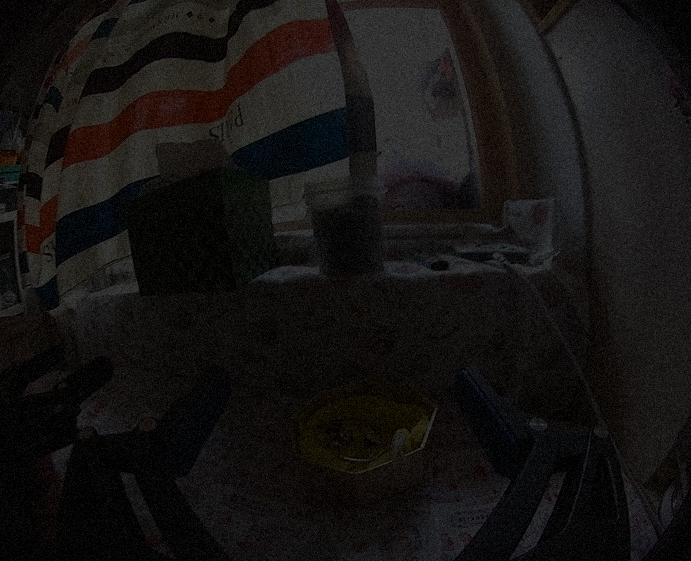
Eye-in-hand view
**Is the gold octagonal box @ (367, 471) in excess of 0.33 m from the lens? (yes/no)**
no

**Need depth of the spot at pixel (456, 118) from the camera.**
around 0.375 m

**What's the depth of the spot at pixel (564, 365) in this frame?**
around 0.247 m

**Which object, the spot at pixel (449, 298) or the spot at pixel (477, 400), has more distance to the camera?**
the spot at pixel (449, 298)

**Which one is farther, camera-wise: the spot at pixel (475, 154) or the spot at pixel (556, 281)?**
the spot at pixel (475, 154)

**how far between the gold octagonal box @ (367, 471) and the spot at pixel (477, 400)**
around 0.102 m

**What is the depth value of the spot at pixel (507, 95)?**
around 0.271 m

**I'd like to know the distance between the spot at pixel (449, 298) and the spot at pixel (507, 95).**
around 0.353 m

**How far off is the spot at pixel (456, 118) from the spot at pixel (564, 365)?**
around 0.440 m

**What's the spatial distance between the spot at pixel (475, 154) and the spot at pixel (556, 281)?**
around 0.262 m

